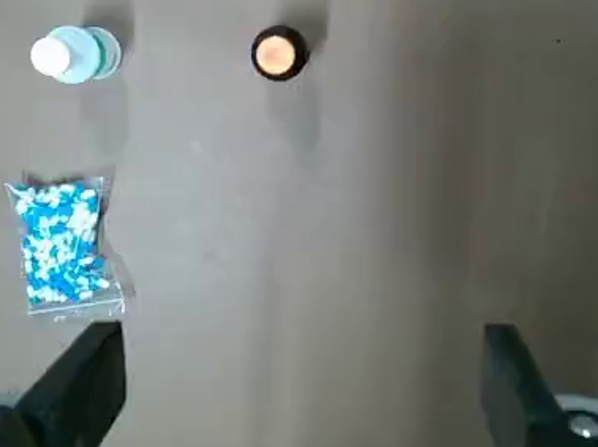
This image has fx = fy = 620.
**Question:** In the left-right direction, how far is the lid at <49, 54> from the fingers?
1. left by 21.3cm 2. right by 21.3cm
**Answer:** 1

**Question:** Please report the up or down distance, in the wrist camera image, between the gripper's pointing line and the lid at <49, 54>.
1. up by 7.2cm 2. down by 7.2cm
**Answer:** 1

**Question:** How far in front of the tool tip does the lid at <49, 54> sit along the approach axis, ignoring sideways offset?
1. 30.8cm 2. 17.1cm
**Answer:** 1

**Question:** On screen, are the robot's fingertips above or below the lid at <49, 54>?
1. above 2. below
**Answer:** 2

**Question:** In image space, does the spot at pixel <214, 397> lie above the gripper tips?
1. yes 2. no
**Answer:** 2

